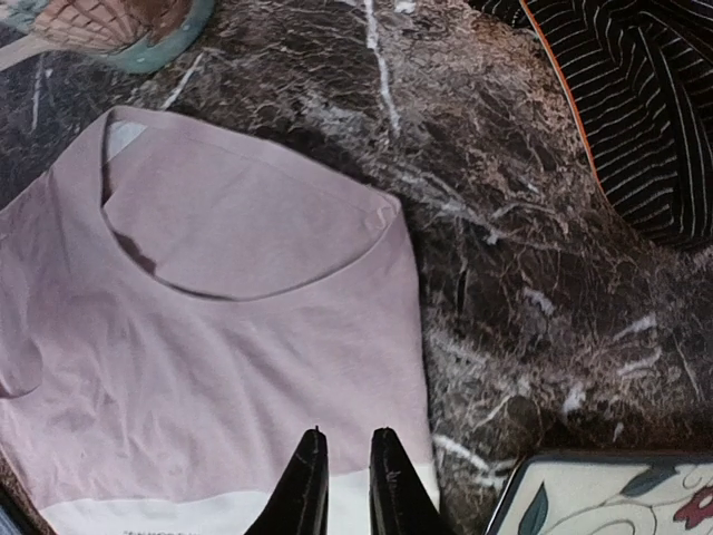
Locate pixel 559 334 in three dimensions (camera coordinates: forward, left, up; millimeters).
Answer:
(134, -85, -27)

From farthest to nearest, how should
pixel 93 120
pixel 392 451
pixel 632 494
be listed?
pixel 93 120, pixel 632 494, pixel 392 451

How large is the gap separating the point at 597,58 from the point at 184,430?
0.25 meters

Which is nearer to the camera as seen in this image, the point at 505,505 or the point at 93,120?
the point at 505,505

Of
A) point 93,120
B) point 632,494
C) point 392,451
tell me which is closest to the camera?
point 392,451

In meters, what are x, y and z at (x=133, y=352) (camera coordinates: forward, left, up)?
(0.174, 0.110, -0.044)

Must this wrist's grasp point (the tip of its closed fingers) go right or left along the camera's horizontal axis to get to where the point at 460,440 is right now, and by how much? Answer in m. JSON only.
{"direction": "right", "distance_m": 0.047}

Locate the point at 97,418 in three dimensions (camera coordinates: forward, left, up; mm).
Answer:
(183, 149, -91)

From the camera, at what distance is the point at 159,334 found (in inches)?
6.66

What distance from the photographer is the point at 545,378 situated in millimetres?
136

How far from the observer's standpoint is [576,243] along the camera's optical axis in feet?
0.43

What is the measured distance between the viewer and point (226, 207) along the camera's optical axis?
159 millimetres

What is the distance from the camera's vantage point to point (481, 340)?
0.14 metres

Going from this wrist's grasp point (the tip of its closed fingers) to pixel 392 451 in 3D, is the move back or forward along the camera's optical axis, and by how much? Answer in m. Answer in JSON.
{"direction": "back", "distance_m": 0.018}

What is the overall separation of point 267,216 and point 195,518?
0.566 feet

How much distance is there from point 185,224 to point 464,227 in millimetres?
121

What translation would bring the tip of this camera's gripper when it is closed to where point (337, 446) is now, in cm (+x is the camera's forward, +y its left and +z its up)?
(6.0, 0.4, -2.6)

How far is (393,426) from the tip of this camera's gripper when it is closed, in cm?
6.0

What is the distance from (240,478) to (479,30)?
0.23 meters

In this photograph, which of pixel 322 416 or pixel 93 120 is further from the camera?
pixel 93 120

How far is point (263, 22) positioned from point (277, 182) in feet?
0.27

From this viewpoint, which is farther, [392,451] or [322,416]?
[322,416]

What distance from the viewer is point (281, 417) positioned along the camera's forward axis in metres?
0.16

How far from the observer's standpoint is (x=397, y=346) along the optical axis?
0.15m

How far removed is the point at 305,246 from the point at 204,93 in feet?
0.30

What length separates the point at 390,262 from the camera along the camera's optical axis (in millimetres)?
141

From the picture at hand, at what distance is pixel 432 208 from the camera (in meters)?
0.14
